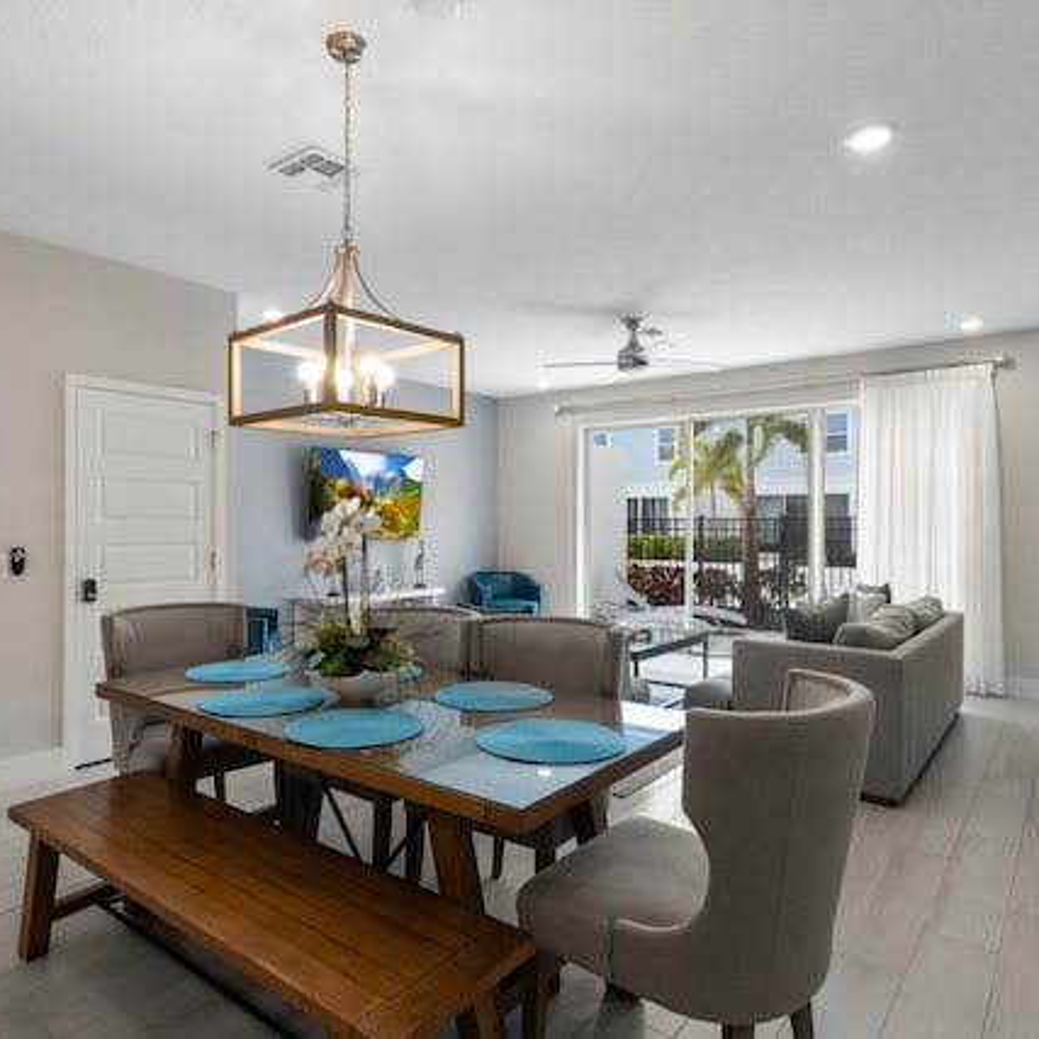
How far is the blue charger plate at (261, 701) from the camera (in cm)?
222.3
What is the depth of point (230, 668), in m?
2.625
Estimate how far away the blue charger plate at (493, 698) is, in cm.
226.0
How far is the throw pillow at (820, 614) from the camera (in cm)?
392.8
